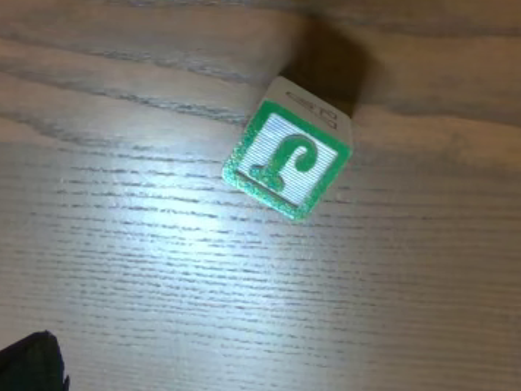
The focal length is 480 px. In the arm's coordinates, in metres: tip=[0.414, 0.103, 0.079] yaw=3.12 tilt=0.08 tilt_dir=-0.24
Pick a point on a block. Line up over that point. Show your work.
Block: pixel (293, 151)
Where the gripper would land: (303, 228)
Offset right in the image ≈ -0.003 m
Offset up in the image ≈ 0.025 m
Image right, in the arm's axes = (cos(yaw), sin(yaw)) = (cos(3.12), sin(3.12)) = (-1.000, 0.022)
Image up, in the arm's axes = (-sin(yaw), cos(yaw)) = (-0.022, -1.000)
Move = offset right × image right + offset up × image up = -0.003 × (-1.000, 0.022) + 0.025 × (-0.022, -1.000) = (0.002, -0.025) m
Goal = tip + move = (0.414, 0.103) + (0.002, -0.025) = (0.416, 0.078) m
Distance to move = √(0.002² + (-0.025)²) = 0.025 m
Lined up already (within 0.02 m)? 0.025 ≥ 0.02, so no
